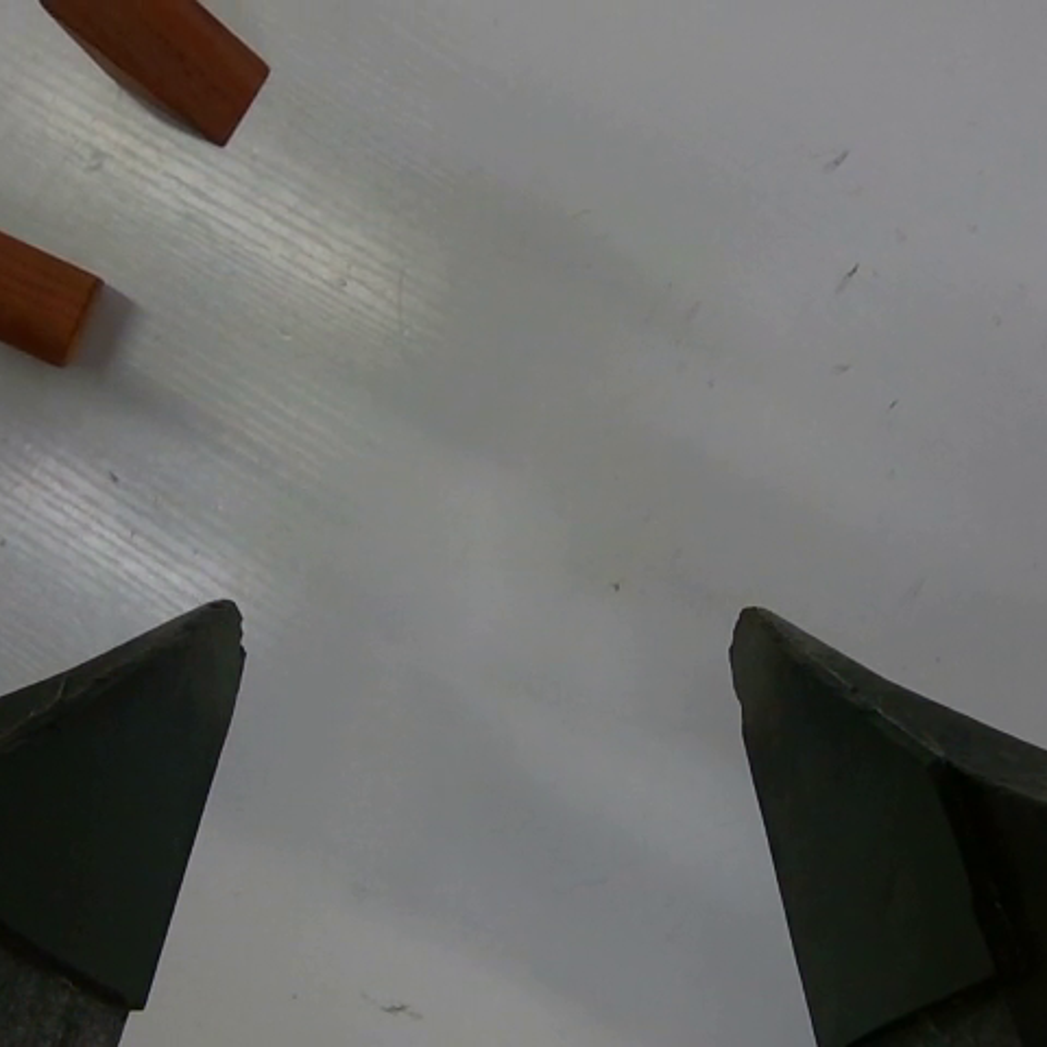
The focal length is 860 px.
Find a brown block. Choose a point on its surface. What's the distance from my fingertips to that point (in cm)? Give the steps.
Where the fingertips would meet: pixel (484, 625), depth: about 14.9 cm
Brown block: pixel (29, 299), depth: about 25.2 cm
Forward = object depth - fingertip depth = 25.2 - 14.9 = 10.3 cm
Right of the fingertips: about -13.9 cm
Down from the fingertips: about -8.3 cm
Distance = sqrt(forward^2 + right^2 + down^2) = sqrt(10.3^2 + (-13.9)^2 + (-8.3)^2) = 19.2 cm
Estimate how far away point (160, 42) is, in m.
0.246
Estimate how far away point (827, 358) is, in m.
0.271
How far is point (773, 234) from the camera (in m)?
0.270
